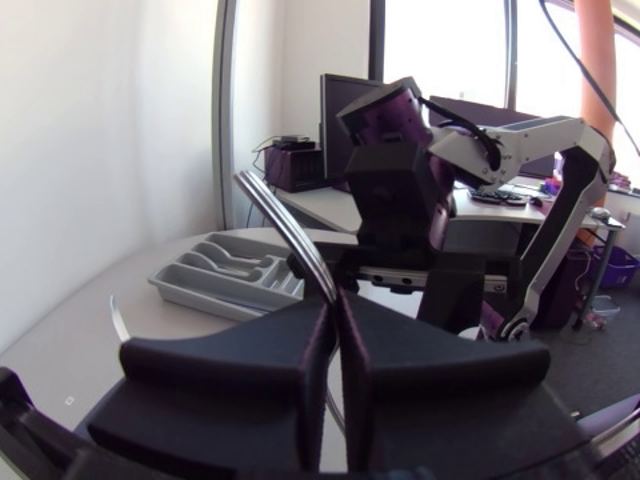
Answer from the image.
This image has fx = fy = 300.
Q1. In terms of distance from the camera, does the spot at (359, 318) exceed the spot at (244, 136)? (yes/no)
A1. no

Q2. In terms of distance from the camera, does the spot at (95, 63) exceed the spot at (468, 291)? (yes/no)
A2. yes

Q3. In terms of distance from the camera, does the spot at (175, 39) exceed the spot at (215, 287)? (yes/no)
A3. yes

